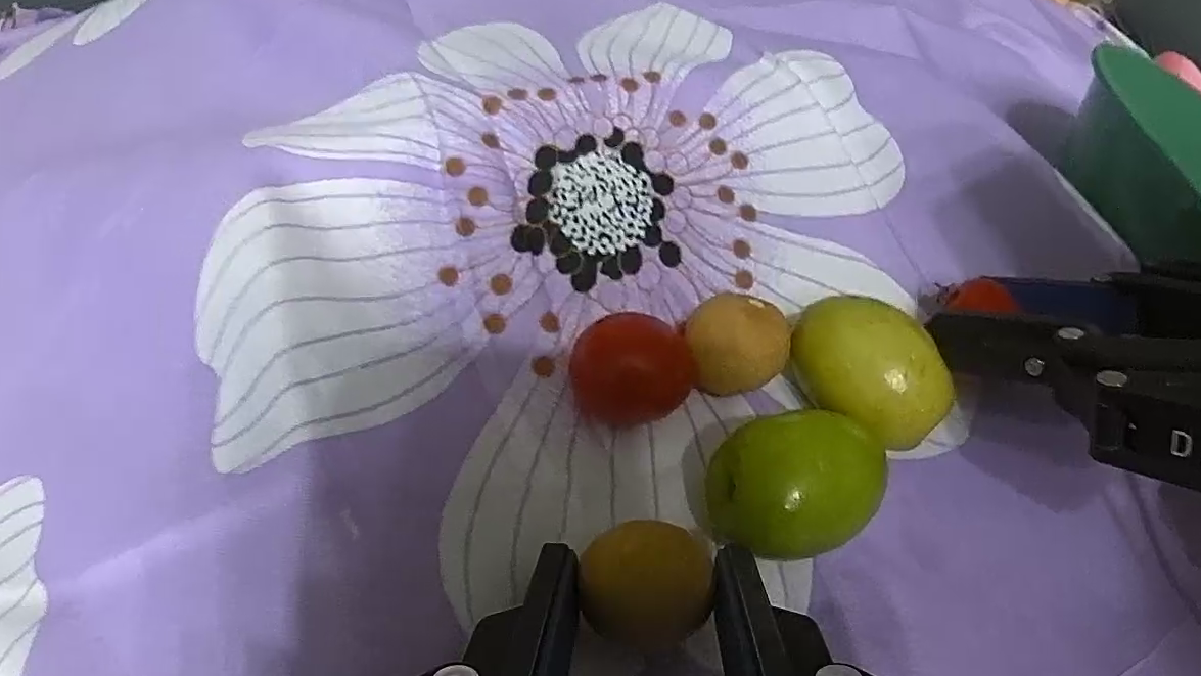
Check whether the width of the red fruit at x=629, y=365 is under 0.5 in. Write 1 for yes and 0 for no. 0
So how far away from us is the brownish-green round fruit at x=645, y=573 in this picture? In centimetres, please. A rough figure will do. 11
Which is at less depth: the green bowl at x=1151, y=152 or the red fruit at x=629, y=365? red fruit
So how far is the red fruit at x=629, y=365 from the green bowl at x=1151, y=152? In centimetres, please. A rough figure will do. 21
